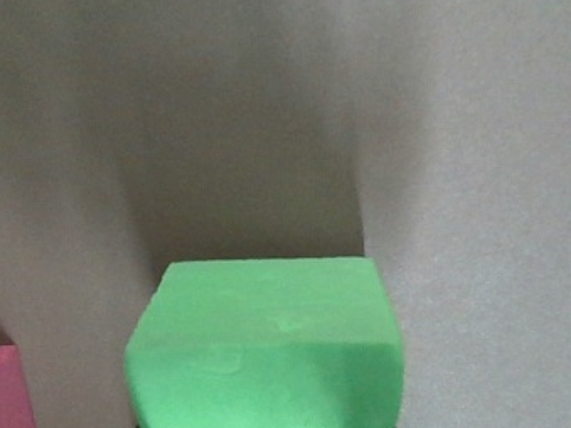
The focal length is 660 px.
Prompt: For this image, is the camera closer to the green block @ (260, 411) or not, when compared with the spot at pixel (81, 290)? (yes/no)
Response: yes

Prompt: What's the z-distance of the spot at pixel (243, 10) from the camera? Give it in cm.
Response: about 18.7 cm

Prompt: Estimate the true distance between the green block @ (260, 411) and the spot at pixel (51, 157). Give it in cm.
Response: about 11.0 cm

